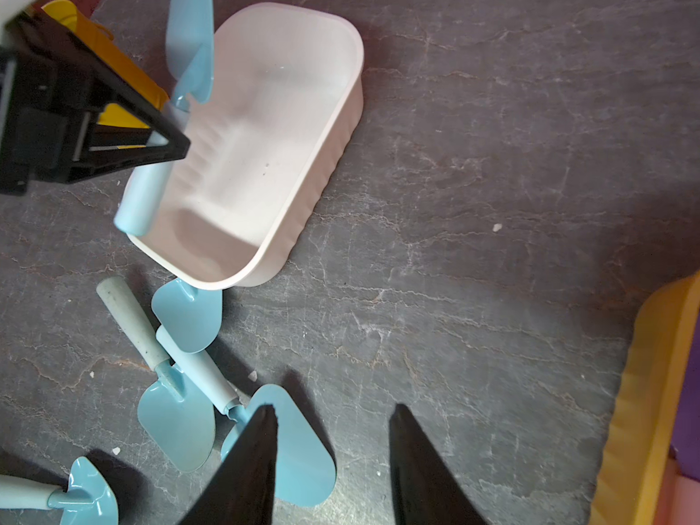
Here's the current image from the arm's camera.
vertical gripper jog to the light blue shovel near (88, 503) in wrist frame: Down: 23.9cm.
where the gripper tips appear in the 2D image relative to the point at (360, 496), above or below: Above.
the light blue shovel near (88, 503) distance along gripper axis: 9.2cm.
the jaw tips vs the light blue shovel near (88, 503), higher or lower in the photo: Higher.
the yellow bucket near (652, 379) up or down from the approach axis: Down.
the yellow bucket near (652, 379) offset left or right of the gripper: Right: 17.1cm.
